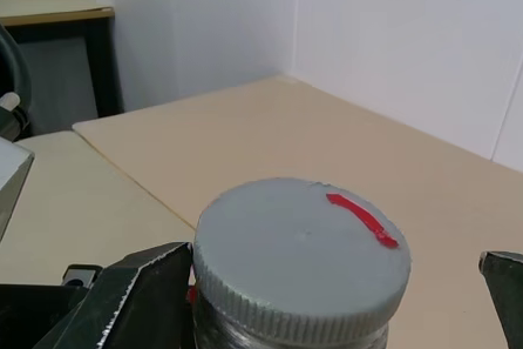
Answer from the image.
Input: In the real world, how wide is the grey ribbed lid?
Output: 4.0 cm
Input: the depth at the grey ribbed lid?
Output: 8.3 cm
